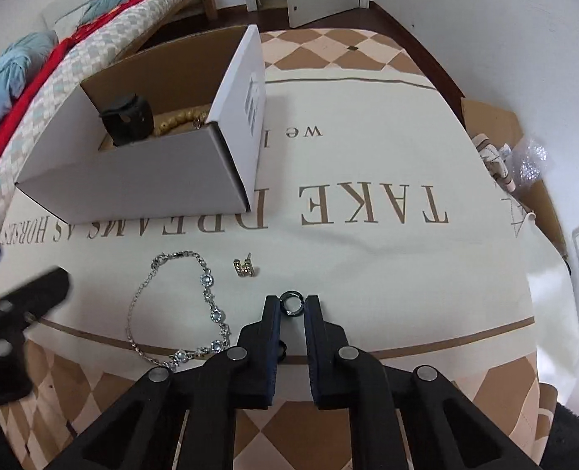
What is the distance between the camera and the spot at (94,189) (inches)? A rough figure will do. 5 inches
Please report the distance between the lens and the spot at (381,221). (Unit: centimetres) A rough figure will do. 14 centimetres
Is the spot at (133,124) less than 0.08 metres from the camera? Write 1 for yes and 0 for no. 0
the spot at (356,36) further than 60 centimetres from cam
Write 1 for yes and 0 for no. 0
